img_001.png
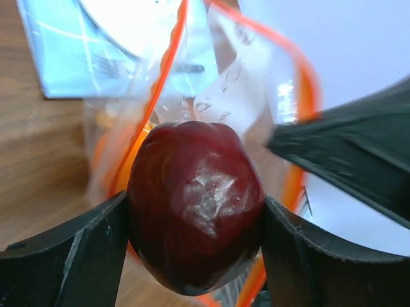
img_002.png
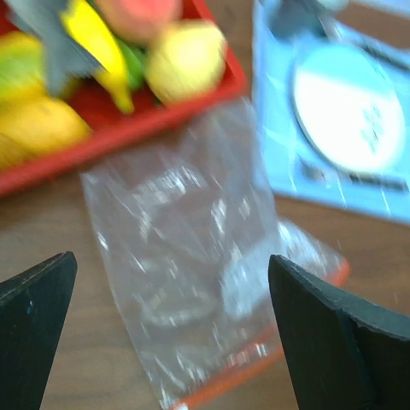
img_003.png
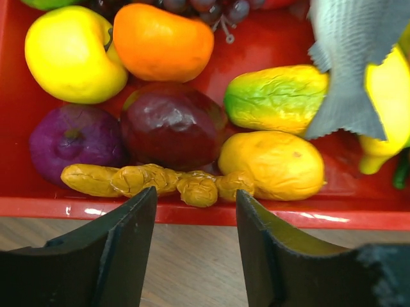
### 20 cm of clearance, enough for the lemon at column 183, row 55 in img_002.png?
Yes

